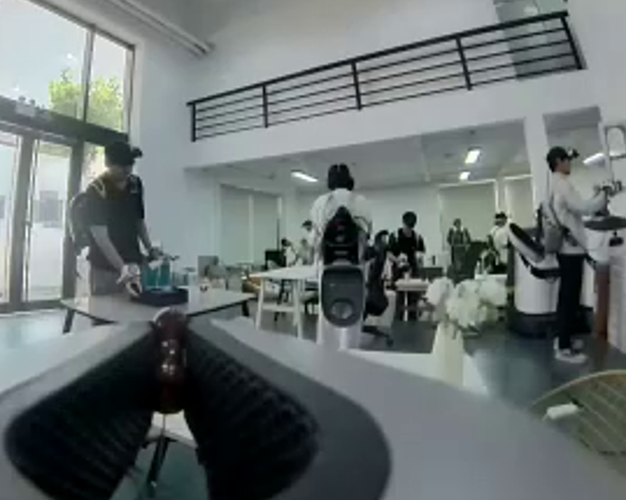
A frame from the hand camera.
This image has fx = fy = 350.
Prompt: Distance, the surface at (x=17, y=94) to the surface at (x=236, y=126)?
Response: approximately 370 centimetres

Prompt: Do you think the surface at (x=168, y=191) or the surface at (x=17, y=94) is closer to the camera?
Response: the surface at (x=17, y=94)

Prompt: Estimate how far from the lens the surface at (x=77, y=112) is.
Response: approximately 404 centimetres

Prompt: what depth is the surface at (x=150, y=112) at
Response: approximately 521 centimetres

